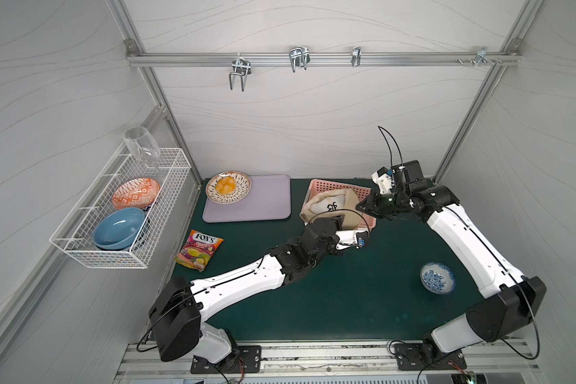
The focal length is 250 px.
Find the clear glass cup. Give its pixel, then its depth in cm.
(146, 149), 69.7 cm
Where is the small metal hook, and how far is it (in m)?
(356, 57), 0.798 m
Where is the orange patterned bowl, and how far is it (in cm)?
(141, 192), 72.8 cm
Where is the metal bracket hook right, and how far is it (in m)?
(481, 55), 0.780 m
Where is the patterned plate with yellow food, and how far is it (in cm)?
(224, 187), 115.5 cm
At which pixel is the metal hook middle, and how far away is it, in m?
(302, 56), 0.769 m
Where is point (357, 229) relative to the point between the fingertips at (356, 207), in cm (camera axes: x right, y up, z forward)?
-1.9, -5.4, -12.2
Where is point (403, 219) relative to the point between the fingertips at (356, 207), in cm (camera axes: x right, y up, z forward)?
10.3, -2.8, -11.4
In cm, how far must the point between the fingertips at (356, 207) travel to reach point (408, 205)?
22.4
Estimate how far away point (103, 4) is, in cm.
69.8
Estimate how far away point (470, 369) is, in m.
0.73
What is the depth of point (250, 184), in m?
1.16
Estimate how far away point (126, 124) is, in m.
0.78
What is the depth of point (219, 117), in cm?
100.7
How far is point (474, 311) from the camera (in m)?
0.47
